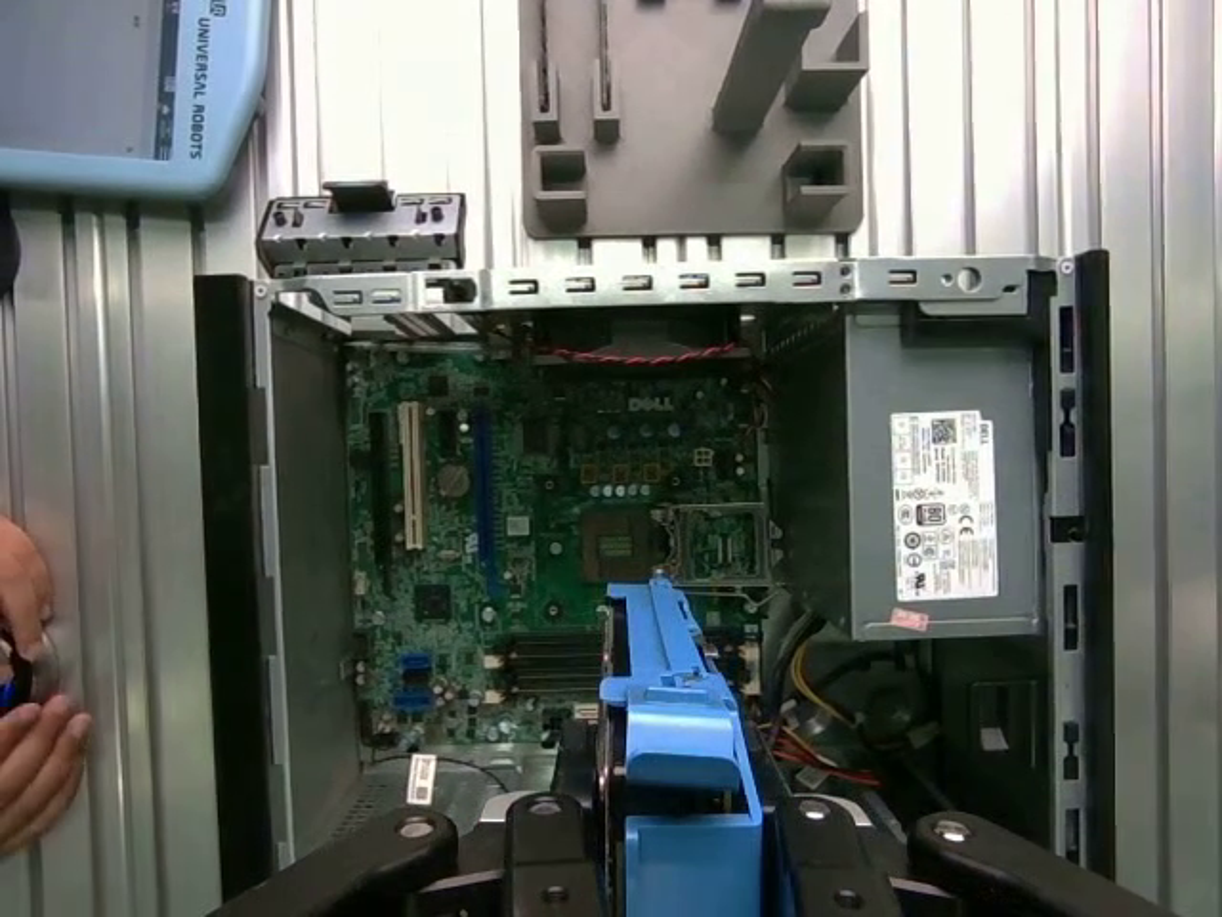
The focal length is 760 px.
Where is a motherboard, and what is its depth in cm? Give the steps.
Pixel: (520, 486)
Opposite edges: (354, 547), (772, 536)
Span in pixels = sqrt((772 - 354)^2 + (547 - 536)^2) = 418 px
Real span: about 24.6 cm
Depth = focal length * real span / span in pixels = 760 * 24.6 / 418 = 44.7 cm
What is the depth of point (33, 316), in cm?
46.4
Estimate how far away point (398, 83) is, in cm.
46.4
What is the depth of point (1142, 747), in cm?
47.7
